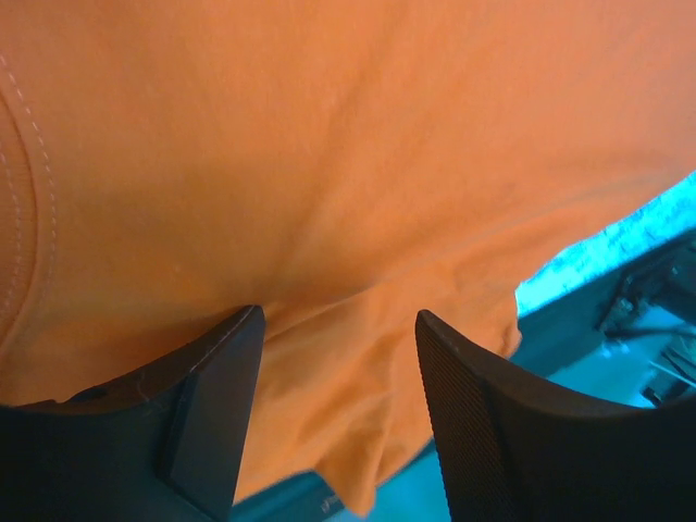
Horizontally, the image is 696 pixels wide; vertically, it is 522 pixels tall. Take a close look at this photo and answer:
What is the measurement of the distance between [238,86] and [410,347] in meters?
0.150

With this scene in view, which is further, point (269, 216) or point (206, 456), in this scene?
point (269, 216)

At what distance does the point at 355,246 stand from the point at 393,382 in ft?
0.298

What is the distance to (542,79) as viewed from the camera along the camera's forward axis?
16.7 centimetres

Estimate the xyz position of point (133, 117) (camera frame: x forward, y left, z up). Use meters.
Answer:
(0.098, 0.048, 0.034)

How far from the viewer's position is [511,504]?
0.068 m

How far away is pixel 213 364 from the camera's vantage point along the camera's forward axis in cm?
9.5

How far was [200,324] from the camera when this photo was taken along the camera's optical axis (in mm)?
139

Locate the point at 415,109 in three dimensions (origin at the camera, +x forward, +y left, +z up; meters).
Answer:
(0.141, -0.025, 0.052)

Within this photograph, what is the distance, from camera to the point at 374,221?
156 mm

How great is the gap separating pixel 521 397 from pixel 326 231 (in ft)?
0.290

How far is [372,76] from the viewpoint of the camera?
12.5 centimetres

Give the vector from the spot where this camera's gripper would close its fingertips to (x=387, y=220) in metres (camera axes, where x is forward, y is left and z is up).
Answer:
(0.010, -0.019, 0.035)

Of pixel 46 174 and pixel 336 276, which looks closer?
pixel 46 174

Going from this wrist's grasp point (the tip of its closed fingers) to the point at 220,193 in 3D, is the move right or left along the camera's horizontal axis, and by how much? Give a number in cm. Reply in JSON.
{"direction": "left", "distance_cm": 3.2}

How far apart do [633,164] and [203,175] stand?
0.817 feet

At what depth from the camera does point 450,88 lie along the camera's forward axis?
14.5cm

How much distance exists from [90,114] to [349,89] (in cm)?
6.8

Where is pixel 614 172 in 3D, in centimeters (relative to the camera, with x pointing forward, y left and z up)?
(23.9, -15.6, 5.3)

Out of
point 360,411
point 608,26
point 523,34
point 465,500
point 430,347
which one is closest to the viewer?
point 465,500

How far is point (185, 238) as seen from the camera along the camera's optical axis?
0.397 ft

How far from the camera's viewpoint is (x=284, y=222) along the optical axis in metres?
0.136

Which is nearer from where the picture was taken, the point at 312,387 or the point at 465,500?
the point at 465,500

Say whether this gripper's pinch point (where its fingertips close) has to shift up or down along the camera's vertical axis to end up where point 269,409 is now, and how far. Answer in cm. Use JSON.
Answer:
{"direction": "down", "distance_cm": 4.3}

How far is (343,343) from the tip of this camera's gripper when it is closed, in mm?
37

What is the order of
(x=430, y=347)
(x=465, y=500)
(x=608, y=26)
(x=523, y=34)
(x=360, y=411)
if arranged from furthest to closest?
(x=360, y=411), (x=608, y=26), (x=523, y=34), (x=430, y=347), (x=465, y=500)

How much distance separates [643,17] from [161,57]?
20.0cm
